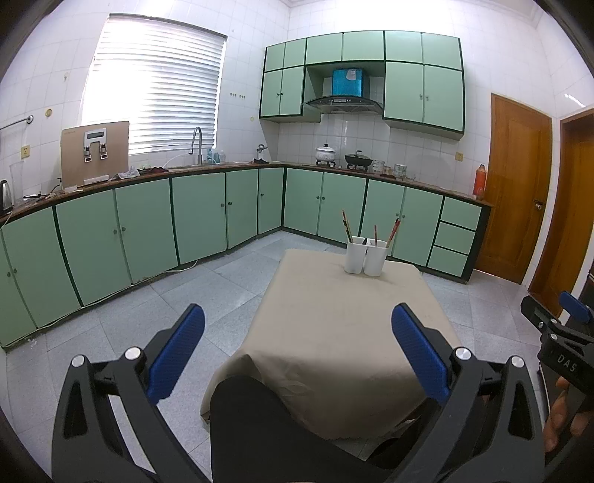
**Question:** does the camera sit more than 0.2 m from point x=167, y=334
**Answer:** no

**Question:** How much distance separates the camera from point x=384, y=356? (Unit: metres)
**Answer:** 0.46

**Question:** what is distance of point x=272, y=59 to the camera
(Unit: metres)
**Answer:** 2.18

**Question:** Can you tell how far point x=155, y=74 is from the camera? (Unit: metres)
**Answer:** 1.31

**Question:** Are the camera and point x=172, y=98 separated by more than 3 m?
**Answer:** no

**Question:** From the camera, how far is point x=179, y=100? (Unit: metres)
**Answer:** 1.64

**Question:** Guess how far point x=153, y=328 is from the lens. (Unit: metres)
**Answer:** 1.05

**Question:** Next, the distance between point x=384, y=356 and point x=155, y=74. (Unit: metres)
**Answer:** 2.48

